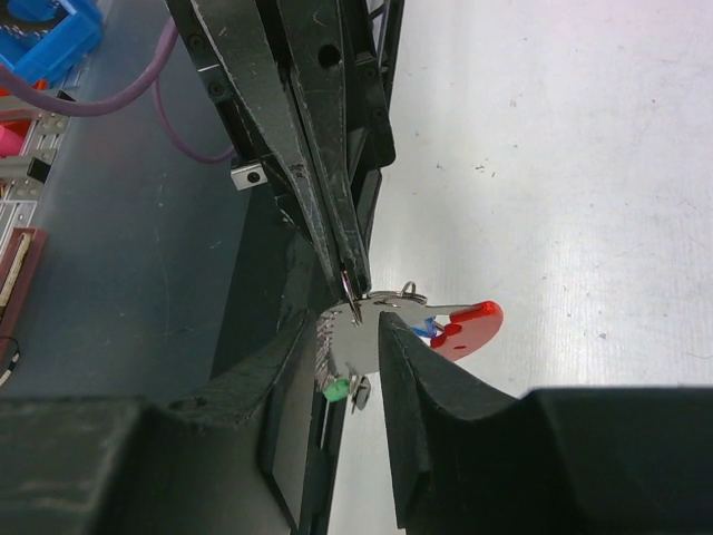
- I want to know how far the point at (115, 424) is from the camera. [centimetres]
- roughly 3.2 cm
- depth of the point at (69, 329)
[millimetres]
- roughly 557 mm
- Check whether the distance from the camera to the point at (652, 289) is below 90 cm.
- yep
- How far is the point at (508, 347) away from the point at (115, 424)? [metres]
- roughly 0.401 m
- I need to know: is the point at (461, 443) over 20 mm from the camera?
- yep
